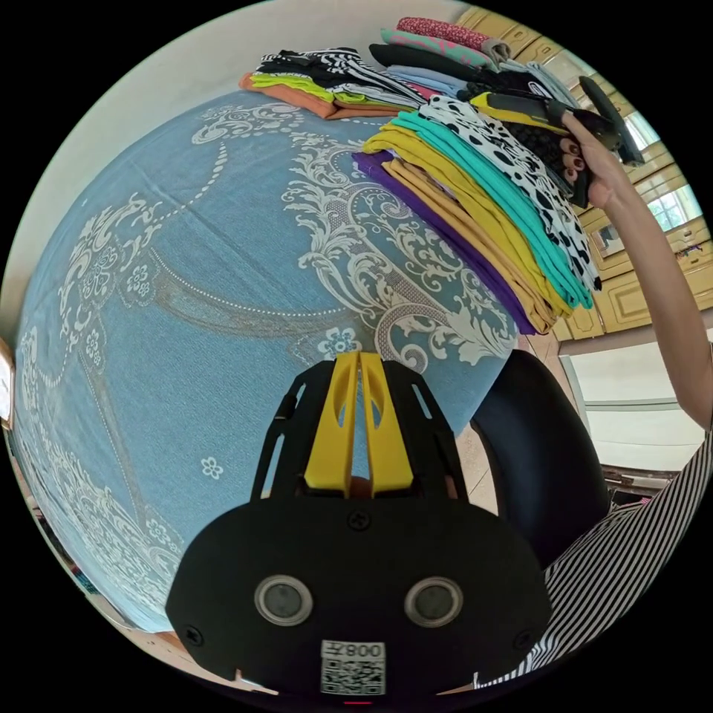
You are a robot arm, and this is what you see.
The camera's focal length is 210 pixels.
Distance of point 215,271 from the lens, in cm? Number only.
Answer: 19.4
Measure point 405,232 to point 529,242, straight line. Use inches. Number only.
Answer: 7.1
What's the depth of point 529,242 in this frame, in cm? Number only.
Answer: 20.2
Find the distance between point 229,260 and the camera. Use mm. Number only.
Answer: 199
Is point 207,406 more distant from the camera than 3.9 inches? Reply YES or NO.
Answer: YES.
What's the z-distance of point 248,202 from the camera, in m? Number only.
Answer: 0.209
